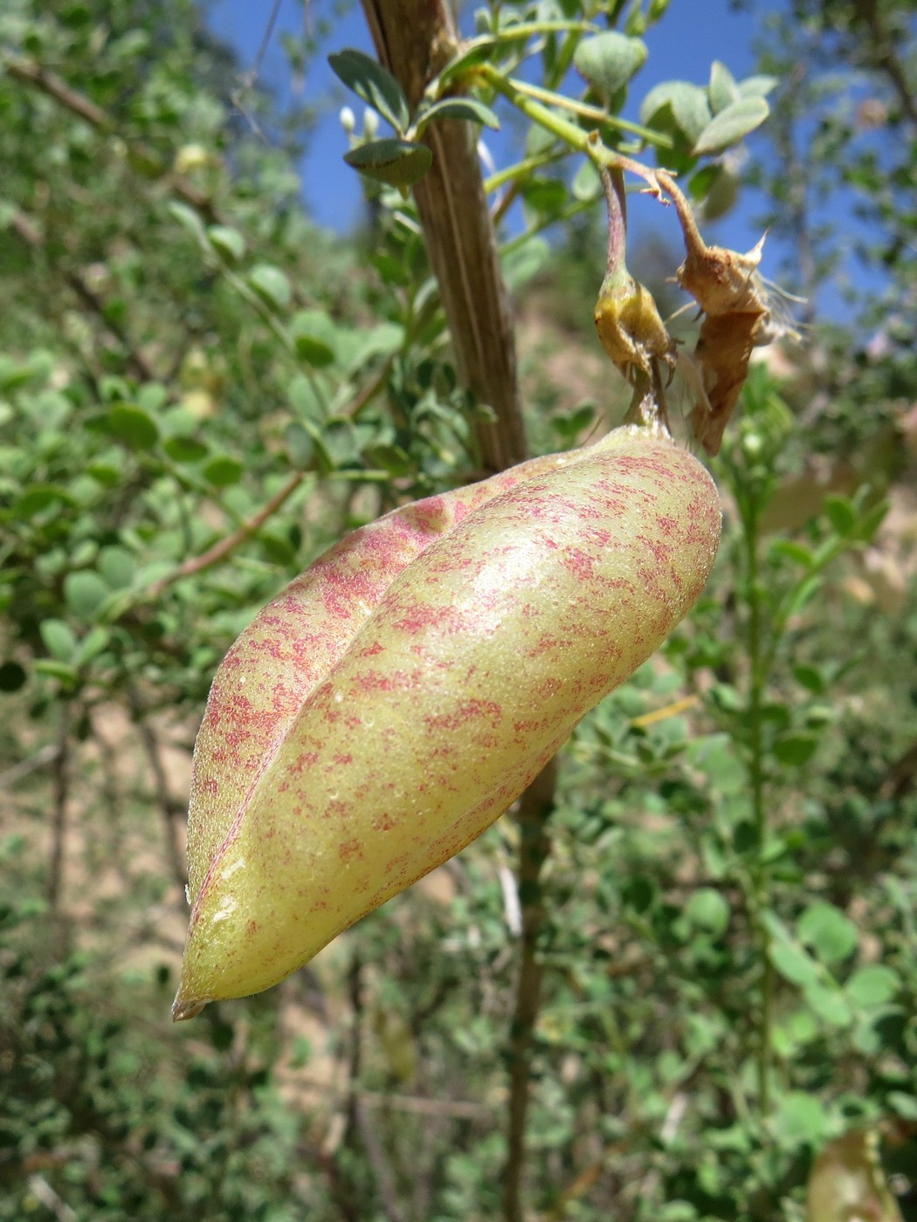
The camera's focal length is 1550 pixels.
* **greater camera distance (the green leaf at (x=391, y=161), the pink speckled pod at (x=424, y=690)):** green leaf
* **camera range to the dried flower remnant at (x=723, y=320) (cm):** 14
* **the point at (x=451, y=774) depth (cm):** 11
* **the point at (x=272, y=910) range from camera (cm):** 11
